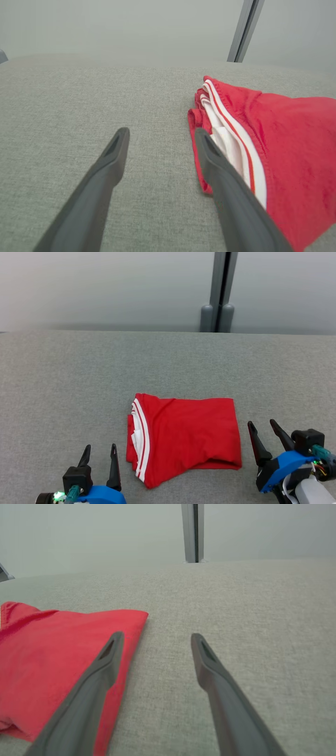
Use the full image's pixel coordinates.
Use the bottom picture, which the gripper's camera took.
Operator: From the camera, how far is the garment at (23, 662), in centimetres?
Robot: 14.3
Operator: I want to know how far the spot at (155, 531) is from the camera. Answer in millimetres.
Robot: 569
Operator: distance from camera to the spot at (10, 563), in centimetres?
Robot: 79.0
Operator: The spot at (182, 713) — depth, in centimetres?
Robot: 13.1
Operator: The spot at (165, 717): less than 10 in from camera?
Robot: Yes.
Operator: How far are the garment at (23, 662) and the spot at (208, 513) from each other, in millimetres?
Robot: 588
